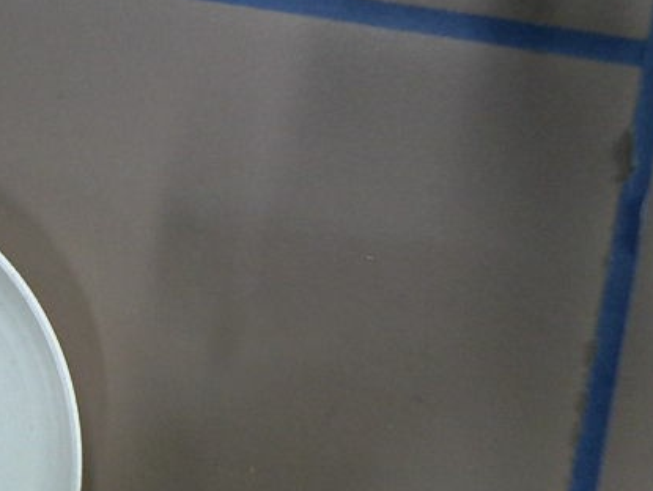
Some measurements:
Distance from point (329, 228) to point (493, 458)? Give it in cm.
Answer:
Point (329, 228) lies at a distance from point (493, 458) of about 10.4 cm.
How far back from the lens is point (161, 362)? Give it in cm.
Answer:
The z-distance from the camera to point (161, 362) is 27.6 cm.
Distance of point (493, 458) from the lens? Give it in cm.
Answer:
Relative to the camera, point (493, 458) sits at a depth of 27.3 cm.
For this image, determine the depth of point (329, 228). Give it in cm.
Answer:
From the viewpoint of this photo, point (329, 228) is 27.5 cm away.
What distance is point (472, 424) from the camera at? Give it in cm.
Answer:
From the viewpoint of this photo, point (472, 424) is 27.3 cm away.
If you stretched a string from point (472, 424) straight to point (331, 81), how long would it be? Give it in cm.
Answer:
From point (472, 424) to point (331, 81) it is 13.8 cm.
